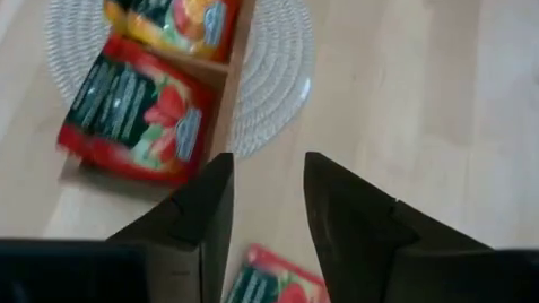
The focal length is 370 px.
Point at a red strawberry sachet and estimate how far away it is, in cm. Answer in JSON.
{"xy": [137, 119], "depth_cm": 19.9}
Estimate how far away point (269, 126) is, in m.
0.265
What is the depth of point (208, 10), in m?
0.233
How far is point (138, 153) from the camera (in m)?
0.199
